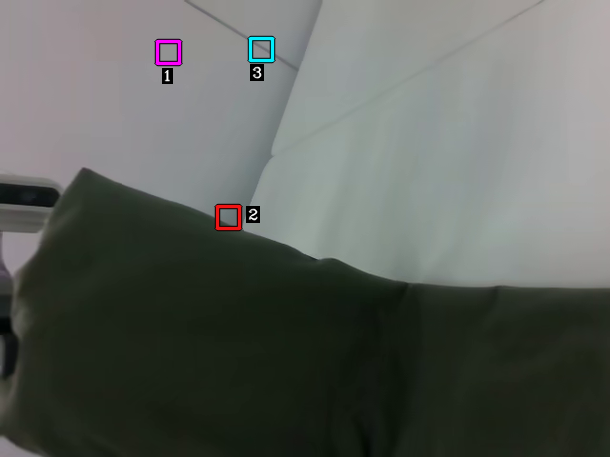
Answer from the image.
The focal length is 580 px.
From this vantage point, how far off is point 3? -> 113.7 cm
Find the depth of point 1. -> 105.6 cm
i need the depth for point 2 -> 109.8 cm
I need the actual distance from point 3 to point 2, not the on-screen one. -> 33.8 cm
